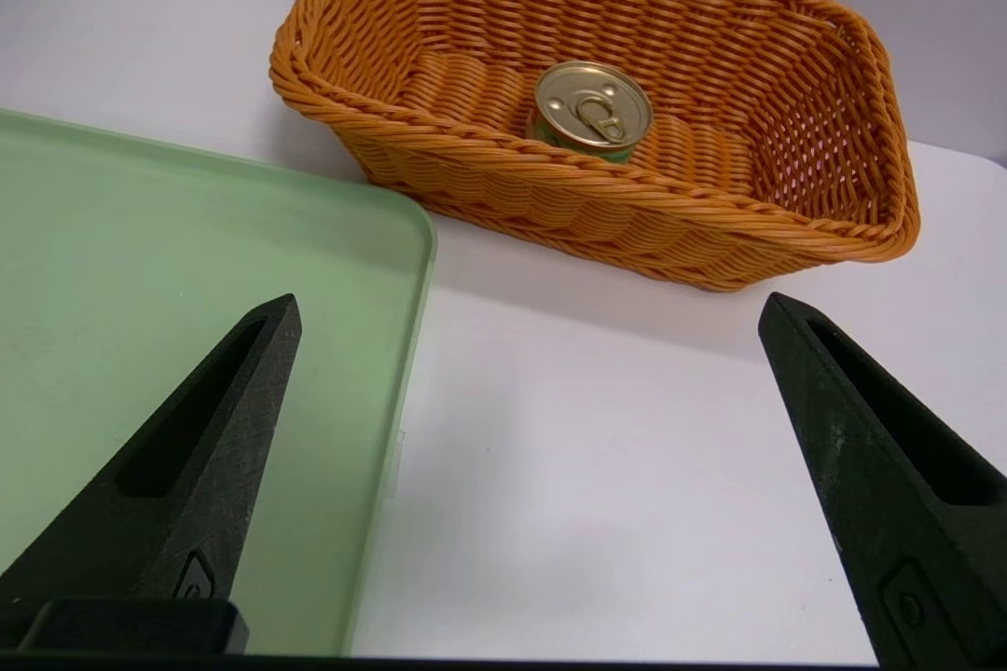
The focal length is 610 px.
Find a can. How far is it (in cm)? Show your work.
Location: (593, 108)
Edges: (535, 92), (649, 125)
Apparent size = √((649 - 535)² + (125 - 92)²) = 119 px
Actual size ≈ 6.5 cm
Depth = focal length · actual size / apparent size = 610 · 6.5 / 119 = 33.3 cm
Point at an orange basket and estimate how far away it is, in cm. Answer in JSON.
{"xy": [804, 105], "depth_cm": 35.9}
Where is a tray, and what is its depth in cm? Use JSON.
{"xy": [83, 245], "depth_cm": 29.6}
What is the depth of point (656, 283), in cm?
33.9
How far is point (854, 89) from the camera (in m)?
0.325
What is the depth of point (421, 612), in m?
0.238
